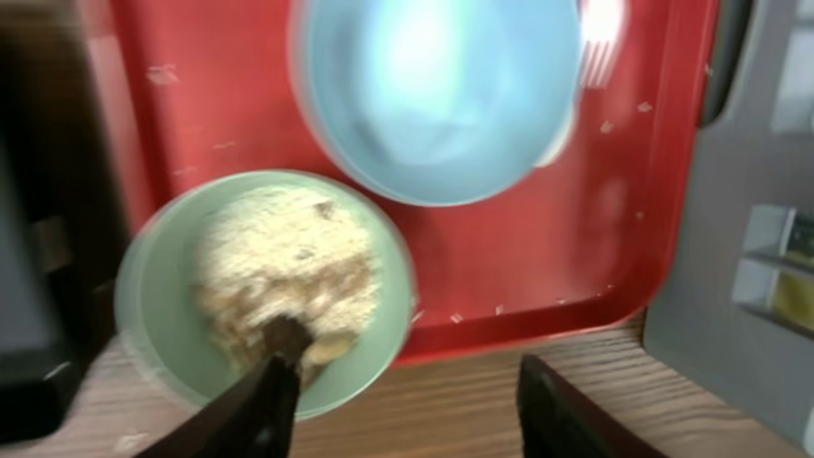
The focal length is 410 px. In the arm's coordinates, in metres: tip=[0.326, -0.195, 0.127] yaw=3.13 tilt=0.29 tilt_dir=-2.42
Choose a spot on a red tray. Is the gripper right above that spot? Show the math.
Red tray: pixel (543, 260)
Spot straight below the gripper: (354, 235)
Gap right in the picture ≈ 0.118 m
Gap up in the picture ≈ -0.027 m
Picture right, in the arm's axes = (cos(yaw), sin(yaw)) = (cos(3.13), sin(3.13)) = (-1.000, 0.012)
Picture up, in the arm's axes = (-sin(yaw), cos(yaw)) = (-0.012, -1.000)
Move = gap right × picture right + gap up × picture up = 0.118 × (-1.000, 0.012) + (-0.027) × (-0.012, -1.000) = (-0.118, 0.028) m
Goal = tip + move = (0.326, -0.195) + (-0.118, 0.028) = (0.208, -0.167) m
Distance to move = √((-0.118)² + 0.028²) = 0.121 m
Lined up (within 0.02 m)? 0.121 ≥ 0.02, so no
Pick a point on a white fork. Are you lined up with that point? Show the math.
White fork: pixel (594, 75)
Spot straight below the gripper: (354, 235)
Gap right in the picture ≈ 0.134 m
Gap up in the picture ≈ 0.082 m
Picture right, in the arm's axes = (cos(yaw), sin(yaw)) = (cos(3.13), sin(3.13)) = (-1.000, 0.012)
Picture up, in the arm's axes = (-sin(yaw), cos(yaw)) = (-0.012, -1.000)
Move = gap right × picture right + gap up × picture up = 0.134 × (-1.000, 0.012) + 0.082 × (-0.012, -1.000) = (-0.135, -0.080) m
Goal = tip + move = (0.326, -0.195) + (-0.135, -0.080) = (0.191, -0.275) m
Distance to move = √((-0.135)² + (-0.080)²) = 0.157 m
Lined up (within 0.02 m)? 0.157 ≥ 0.02, so no
